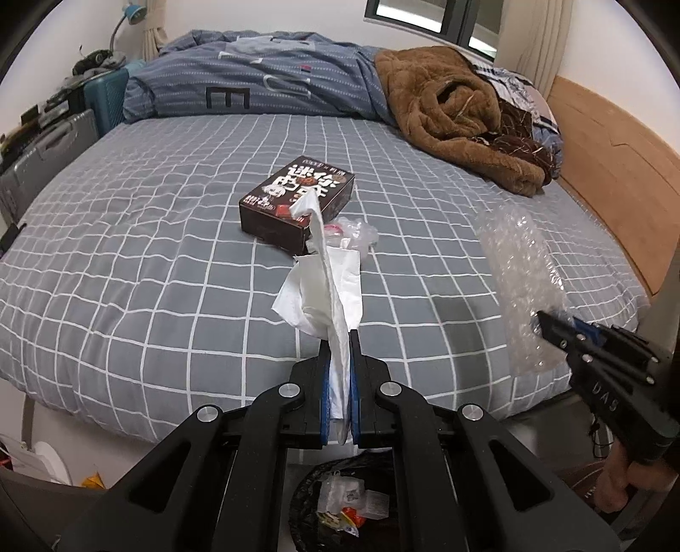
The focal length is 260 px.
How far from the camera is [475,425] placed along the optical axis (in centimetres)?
5.5

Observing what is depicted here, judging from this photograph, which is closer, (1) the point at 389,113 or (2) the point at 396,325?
(2) the point at 396,325

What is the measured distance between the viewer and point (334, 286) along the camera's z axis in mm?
124

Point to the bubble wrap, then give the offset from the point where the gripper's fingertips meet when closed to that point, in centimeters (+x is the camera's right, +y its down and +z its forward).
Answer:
(518, 272), offset (13.7, -4.0, 3.4)

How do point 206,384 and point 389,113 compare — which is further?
point 389,113

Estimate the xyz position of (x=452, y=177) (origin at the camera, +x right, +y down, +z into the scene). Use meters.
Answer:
(0.280, -0.248, 0.562)

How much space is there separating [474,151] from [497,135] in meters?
0.27

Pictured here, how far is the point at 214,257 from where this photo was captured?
27.1 cm

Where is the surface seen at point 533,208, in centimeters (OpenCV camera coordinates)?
(54.0, -19.4, 55.6)

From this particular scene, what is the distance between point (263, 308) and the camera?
0.790ft

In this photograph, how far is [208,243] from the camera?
0.28 metres

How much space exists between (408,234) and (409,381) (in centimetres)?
21.5

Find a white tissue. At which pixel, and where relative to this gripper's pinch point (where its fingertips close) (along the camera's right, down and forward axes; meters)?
(327, 289), offset (-0.004, -0.030, -0.006)

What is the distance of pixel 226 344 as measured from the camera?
8.16 inches

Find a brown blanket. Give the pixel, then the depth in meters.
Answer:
[459, 115], 0.624 meters

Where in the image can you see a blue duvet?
(264, 81)

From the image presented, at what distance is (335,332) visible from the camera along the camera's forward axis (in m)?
0.11

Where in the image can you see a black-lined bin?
[340,505]

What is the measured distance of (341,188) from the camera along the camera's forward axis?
0.33 m

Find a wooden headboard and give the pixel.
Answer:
(612, 187)

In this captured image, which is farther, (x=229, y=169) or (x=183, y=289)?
(x=229, y=169)

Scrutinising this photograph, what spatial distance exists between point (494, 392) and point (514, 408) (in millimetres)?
66

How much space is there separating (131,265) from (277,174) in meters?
0.22
